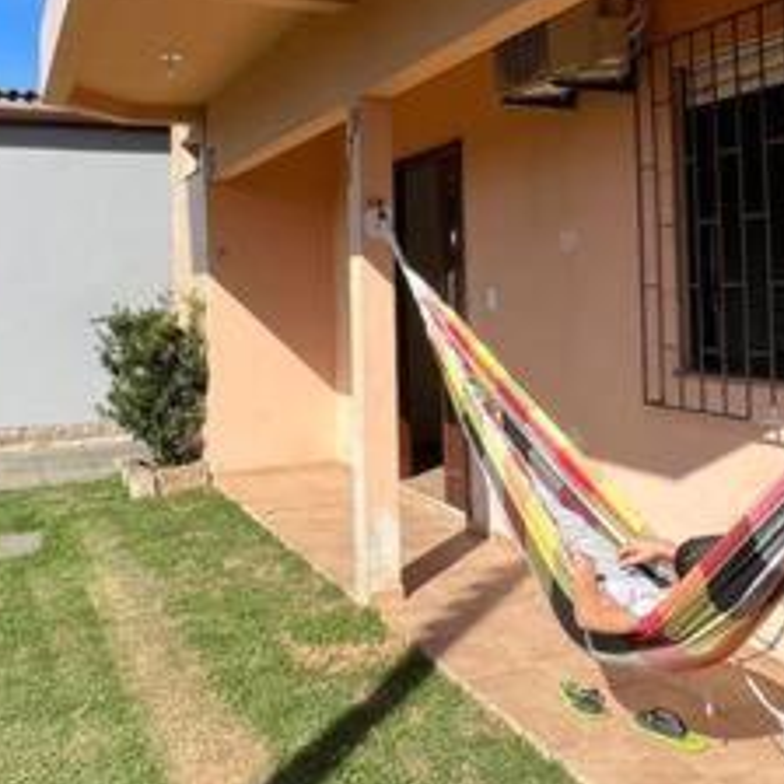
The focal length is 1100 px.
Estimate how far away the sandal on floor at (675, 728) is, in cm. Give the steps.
Opposite edges: (639, 712), (705, 749)
Actual size: about 24.6 cm
Apparent size = sqrt((705 - 639)^2 + (749 - 712)^2) = 76 px
Depth = focal length * actual size / apparent size = 1100 * 24.6 / 76 = 356.1 cm
